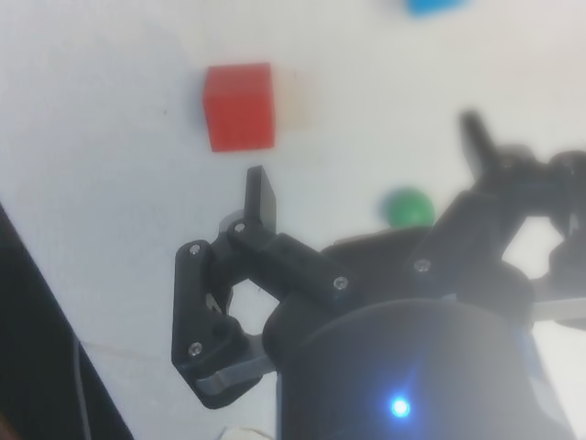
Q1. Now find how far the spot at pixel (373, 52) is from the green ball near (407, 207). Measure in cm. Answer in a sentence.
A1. Measured in 3D, the distance from the green ball near (407, 207) to the spot at pixel (373, 52) is 13.9 centimetres.

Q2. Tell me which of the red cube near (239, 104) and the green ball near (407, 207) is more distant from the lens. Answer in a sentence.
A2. Given the red cube near (239, 104) and the green ball near (407, 207), the farther one from the lens is the green ball.

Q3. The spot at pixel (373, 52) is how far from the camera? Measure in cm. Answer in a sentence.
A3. Measured from the camera, the spot at pixel (373, 52) is 43.3 centimetres away.

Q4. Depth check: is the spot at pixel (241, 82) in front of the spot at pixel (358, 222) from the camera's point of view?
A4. yes

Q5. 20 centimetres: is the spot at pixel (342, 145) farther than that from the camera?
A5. yes

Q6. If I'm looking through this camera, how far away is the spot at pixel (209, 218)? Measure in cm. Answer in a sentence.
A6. The camera is separated from the spot at pixel (209, 218) by 54.2 centimetres.

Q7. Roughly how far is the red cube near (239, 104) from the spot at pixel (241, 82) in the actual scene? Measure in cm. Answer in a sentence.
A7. The estimated distance from the spot at pixel (241, 82) to the red cube near (239, 104) is 2.1 centimetres.

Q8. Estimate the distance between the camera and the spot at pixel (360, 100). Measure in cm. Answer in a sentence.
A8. The spot at pixel (360, 100) appears at a camera distance of 46.0 centimetres.

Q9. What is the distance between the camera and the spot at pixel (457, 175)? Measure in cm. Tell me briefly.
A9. The depth of the spot at pixel (457, 175) is 51.0 centimetres.

